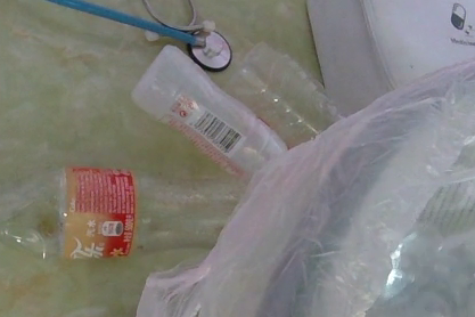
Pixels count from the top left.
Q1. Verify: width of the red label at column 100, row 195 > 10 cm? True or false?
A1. False

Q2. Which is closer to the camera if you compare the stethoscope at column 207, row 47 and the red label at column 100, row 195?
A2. The red label

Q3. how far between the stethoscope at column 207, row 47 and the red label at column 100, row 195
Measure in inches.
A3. 8.1 in

